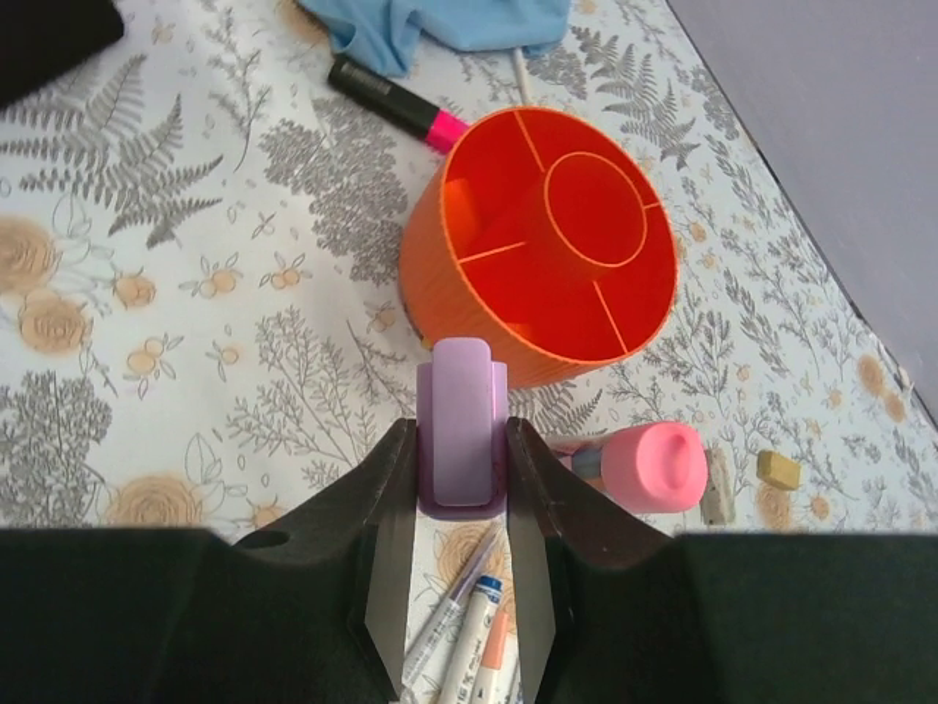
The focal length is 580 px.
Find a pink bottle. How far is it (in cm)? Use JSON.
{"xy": [650, 468], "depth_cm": 25.5}
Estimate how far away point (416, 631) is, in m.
0.316
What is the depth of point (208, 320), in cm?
31.0
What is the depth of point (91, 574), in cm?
3.3
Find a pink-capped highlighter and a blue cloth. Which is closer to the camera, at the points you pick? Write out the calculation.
Pink-capped highlighter: at (460, 387), depth ≈ 14.2 cm
Blue cloth: at (370, 30), depth ≈ 38.8 cm
Comparison: 14.2 < 38.8
Closer: pink-capped highlighter
